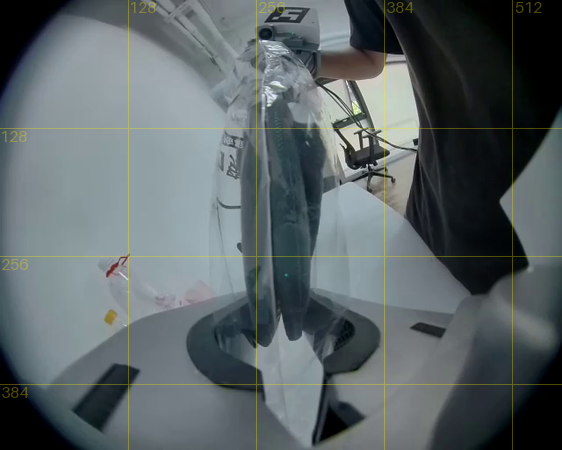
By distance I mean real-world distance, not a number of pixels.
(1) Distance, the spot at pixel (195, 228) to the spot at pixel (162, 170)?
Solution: 0.25 metres
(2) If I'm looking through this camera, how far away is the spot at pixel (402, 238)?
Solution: 0.23 metres
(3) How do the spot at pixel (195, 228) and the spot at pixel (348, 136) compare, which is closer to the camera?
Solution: the spot at pixel (195, 228)
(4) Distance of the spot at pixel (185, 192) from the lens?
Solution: 0.44 metres
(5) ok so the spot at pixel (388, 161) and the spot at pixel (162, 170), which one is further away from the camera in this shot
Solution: the spot at pixel (388, 161)
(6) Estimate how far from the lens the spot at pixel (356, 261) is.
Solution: 0.27 metres
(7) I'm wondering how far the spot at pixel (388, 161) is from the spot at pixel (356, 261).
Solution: 2.72 metres
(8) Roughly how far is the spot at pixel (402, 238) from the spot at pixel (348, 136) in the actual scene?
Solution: 2.51 metres
